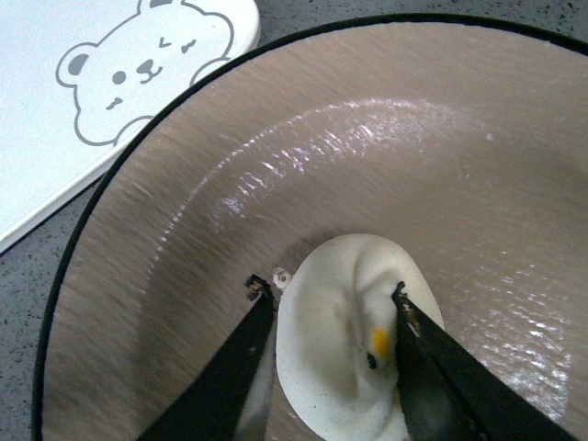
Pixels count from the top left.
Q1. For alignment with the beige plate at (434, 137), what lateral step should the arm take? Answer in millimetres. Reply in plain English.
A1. Around 43 mm to the right.

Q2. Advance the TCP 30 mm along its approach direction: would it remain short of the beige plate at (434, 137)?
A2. yes

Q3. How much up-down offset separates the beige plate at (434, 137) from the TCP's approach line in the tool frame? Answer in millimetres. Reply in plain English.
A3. Around 30 mm up, I think.

